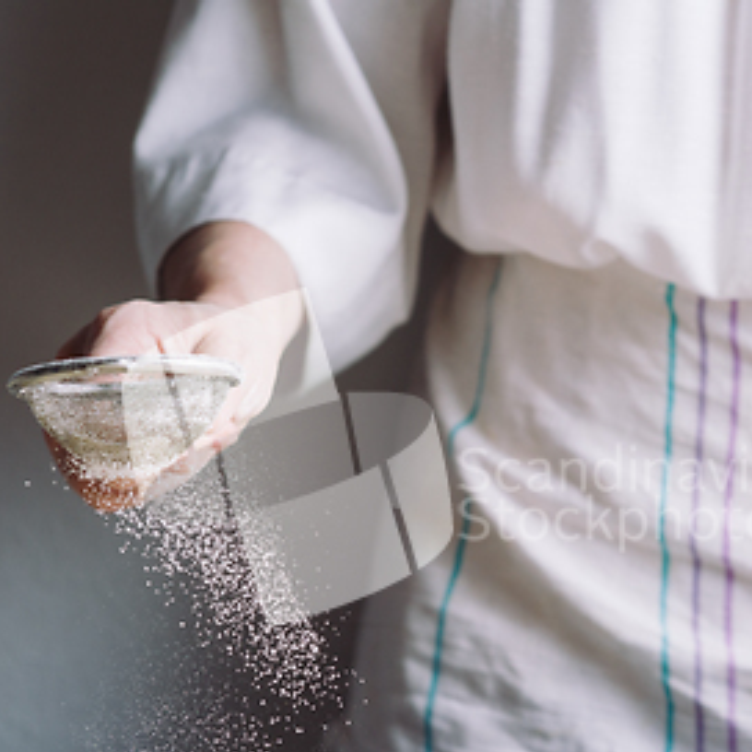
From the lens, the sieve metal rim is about 57.0 cm away.
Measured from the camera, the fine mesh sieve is 59.8 cm away.
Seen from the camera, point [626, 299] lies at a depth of 81.7 cm.
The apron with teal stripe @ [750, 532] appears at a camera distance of 81.3 cm.
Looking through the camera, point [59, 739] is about 93.9 cm away.
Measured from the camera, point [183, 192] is 81.1 cm away.
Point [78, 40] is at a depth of 95.1 cm.
